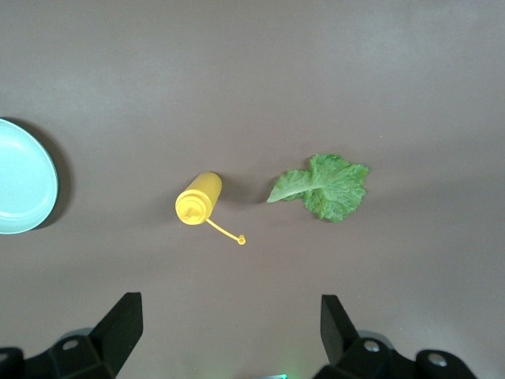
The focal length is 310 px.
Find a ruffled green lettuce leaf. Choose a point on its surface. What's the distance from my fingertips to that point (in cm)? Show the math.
Where the fingertips would meet: pixel (234, 302), depth ≈ 16.4 cm
Ruffled green lettuce leaf: pixel (327, 185), depth ≈ 50.9 cm
Ahead = object depth - fingertip depth = 50.9 - 16.4 = 34.5 cm
Right of the fingertips ≈ 13.3 cm
Down from the fingertips ≈ -6.9 cm
Straight-line distance = sqrt(ahead^2 + right^2 + down^2) = sqrt(34.5^2 + 13.3^2 + (-6.9)^2) = 37.6 cm
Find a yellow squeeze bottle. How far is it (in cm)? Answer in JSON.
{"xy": [196, 198], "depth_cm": 38.4}
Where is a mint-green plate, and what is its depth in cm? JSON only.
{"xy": [20, 178], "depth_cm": 51.6}
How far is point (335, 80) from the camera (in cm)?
48.8
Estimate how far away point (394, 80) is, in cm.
48.9
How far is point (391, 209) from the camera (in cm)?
54.5
